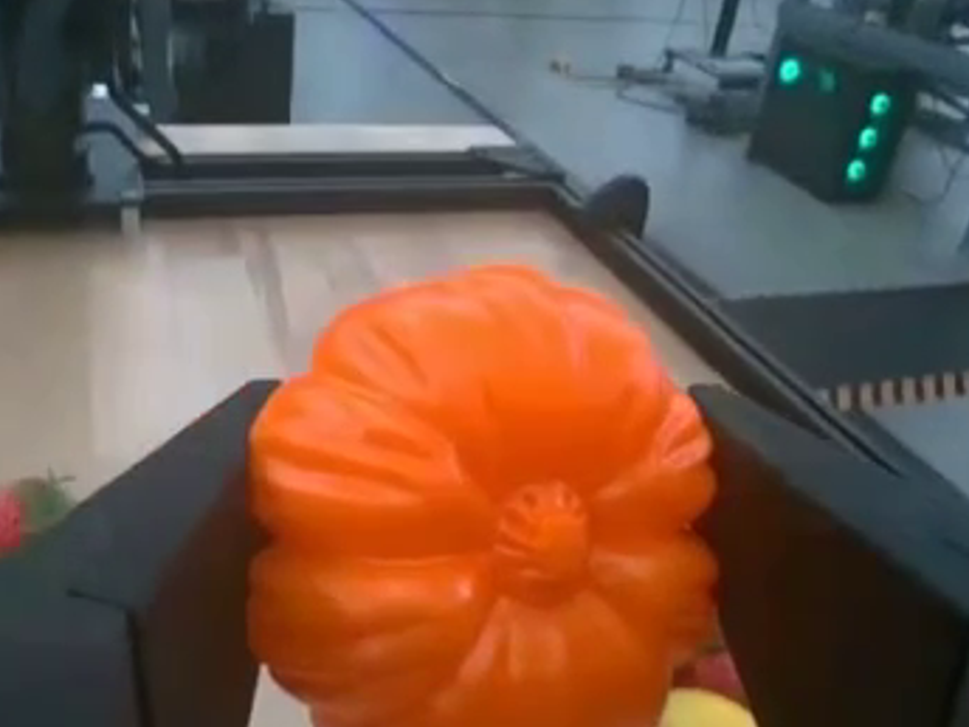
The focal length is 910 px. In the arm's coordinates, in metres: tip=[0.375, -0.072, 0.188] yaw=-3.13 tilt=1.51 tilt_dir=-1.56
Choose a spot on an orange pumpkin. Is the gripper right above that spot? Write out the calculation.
Orange pumpkin: at (483, 477)
Where the gripper would land: (463, 440)
Error right in the image ≈ -0.001 m
Error up in the image ≈ -0.023 m
Image right, in the arm's axes = (cos(yaw), sin(yaw)) = (cos(-3.13), sin(-3.13)) = (-1.000, -0.012)
Image up, in the arm's axes = (-sin(yaw), cos(yaw)) = (0.012, -1.000)
Move = error right * image right + error up * image up = -0.001 * (-1.000, -0.012) + (-0.023) * (0.012, -1.000) = (0.001, 0.023) m
New position = tip + move = (0.375, -0.072) + (0.001, 0.023) = (0.376, -0.049) m
Length of the move = sqrt(0.001^2 + 0.023^2) = 0.023 m
Lined up (within 0.02 m)? 0.023 >= 0.02, so no
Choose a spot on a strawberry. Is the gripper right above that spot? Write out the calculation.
Strawberry: at (26, 505)
Where the gripper would land: (463, 440)
Error right in the image ≈ -0.125 m
Error up in the image ≈ 0.179 m (as if seen from straight overhead; perspective puts the point's pixel below the landing spot)
Image right, in the arm's axes = (cos(yaw), sin(yaw)) = (cos(-3.13), sin(-3.13)) = (-1.000, -0.012)
Image up, in the arm's axes = (-sin(yaw), cos(yaw)) = (0.012, -1.000)
Move = error right * image right + error up * image up = -0.125 * (-1.000, -0.012) + 0.179 * (0.012, -1.000) = (0.127, -0.177) m
New position = tip + move = (0.375, -0.072) + (0.127, -0.177) = (0.502, -0.249) m
Length of the move = sqrt(0.127^2 + (-0.177)^2) = 0.218 m
Lined up (within 0.02 m)? 0.218 >= 0.02, so no
